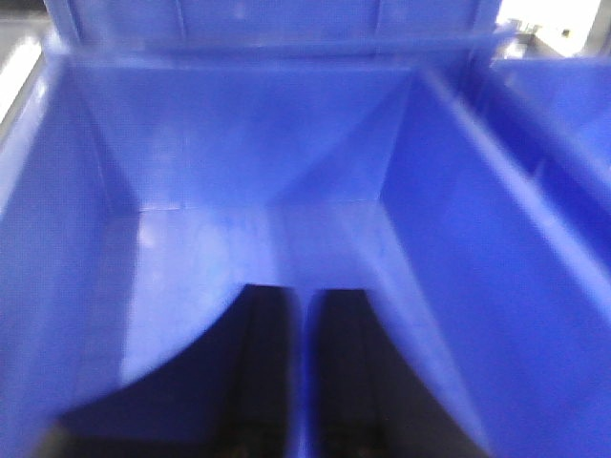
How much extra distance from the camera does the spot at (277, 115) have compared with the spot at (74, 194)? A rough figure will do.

about 3 inches

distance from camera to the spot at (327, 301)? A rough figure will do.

about 4 inches

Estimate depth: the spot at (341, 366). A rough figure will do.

about 3 inches

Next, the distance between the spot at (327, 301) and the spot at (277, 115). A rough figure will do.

about 15 inches

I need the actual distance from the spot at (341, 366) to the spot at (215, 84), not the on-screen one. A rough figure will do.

about 15 inches

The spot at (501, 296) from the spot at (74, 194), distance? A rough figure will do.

about 14 inches

